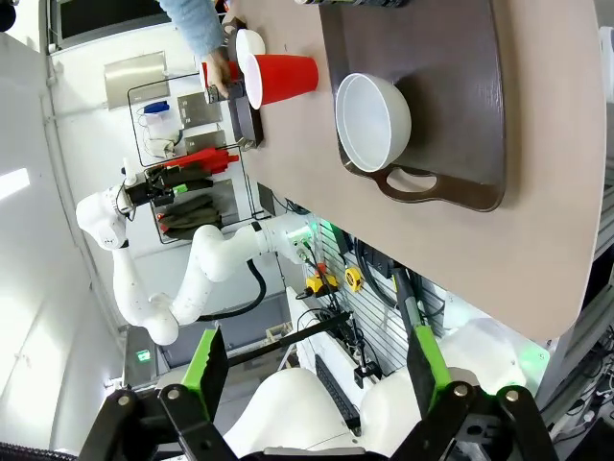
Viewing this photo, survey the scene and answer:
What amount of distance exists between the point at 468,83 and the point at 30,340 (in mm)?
3156

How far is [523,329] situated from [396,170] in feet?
0.790

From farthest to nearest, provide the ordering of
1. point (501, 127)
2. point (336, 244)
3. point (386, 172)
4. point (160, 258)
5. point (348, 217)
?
point (160, 258), point (336, 244), point (348, 217), point (386, 172), point (501, 127)

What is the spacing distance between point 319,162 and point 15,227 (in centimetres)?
289.9

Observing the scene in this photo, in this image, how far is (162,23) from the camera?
294.3cm

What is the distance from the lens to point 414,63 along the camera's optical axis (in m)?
0.332

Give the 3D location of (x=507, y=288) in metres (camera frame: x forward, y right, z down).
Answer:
(0.307, 0.196, 0.050)

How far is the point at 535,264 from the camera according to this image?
10.56 inches

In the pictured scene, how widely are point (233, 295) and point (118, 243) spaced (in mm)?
4141

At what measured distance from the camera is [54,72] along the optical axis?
2.647 meters

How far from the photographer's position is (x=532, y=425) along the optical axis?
71mm

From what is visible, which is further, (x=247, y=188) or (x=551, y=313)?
(x=247, y=188)

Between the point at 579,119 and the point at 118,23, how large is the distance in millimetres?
3988

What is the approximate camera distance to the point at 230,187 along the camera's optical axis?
4367 millimetres

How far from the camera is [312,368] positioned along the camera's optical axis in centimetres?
147.9

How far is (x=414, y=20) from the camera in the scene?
0.305 m

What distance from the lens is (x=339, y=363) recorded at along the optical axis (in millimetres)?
1126

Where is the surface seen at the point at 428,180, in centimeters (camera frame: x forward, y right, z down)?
(37.2, 13.1, -6.5)

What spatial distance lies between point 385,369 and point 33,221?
318.9cm

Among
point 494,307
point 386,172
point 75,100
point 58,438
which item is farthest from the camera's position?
point 75,100

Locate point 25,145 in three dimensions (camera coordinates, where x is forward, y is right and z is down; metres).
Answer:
(2.348, -2.641, -0.856)

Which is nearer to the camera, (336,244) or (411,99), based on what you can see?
(411,99)

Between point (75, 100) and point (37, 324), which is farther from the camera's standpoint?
point (75, 100)
